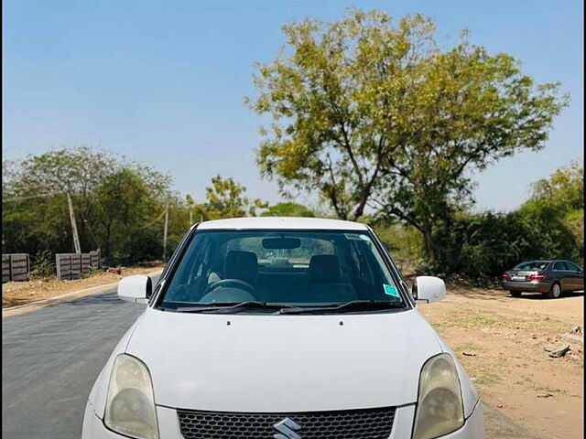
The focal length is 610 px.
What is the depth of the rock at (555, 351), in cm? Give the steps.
Edges: (544, 351), (570, 348)
Actual size ≈ 38.5 cm
Size in the image = sqrt((570 - 544)^2 + (351 - 348)^2) = 26 px
Distance = focal length * actual size / size in the image = 610 * 38.5 / 26 = 903.3 cm
